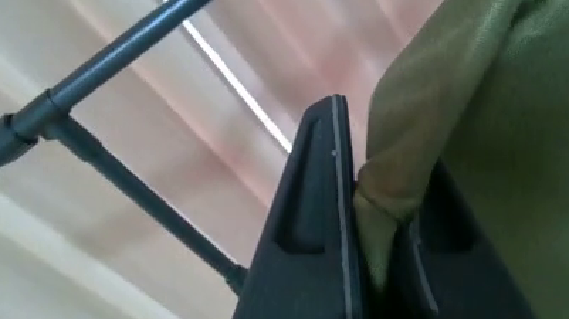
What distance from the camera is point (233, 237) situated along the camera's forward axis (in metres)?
0.813

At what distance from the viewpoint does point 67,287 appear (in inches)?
31.19

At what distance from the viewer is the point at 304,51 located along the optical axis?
67.5 centimetres

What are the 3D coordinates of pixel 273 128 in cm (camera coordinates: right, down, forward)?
(-1.6, -5.1, 72.4)

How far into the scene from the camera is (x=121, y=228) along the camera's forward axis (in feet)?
2.481

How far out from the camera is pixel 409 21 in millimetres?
690

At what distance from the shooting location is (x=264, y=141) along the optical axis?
0.735m

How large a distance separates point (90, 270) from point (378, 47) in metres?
0.583

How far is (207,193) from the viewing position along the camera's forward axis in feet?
2.492

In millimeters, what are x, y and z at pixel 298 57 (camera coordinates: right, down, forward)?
(22, -153, 678)

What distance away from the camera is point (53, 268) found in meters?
0.767

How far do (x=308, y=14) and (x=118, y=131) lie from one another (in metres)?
0.317

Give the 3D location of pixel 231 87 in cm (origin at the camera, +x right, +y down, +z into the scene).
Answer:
(-7.5, -10.7, 67.5)

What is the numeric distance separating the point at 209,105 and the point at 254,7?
15.7 cm

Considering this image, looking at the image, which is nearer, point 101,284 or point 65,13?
point 65,13

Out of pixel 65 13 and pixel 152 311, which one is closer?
pixel 65 13

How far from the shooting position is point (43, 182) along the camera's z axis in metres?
0.685

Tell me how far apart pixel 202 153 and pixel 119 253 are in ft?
0.720

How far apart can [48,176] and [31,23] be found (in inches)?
8.62

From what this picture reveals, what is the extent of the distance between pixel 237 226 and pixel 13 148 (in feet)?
1.570

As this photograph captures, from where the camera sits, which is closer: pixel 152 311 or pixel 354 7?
pixel 354 7
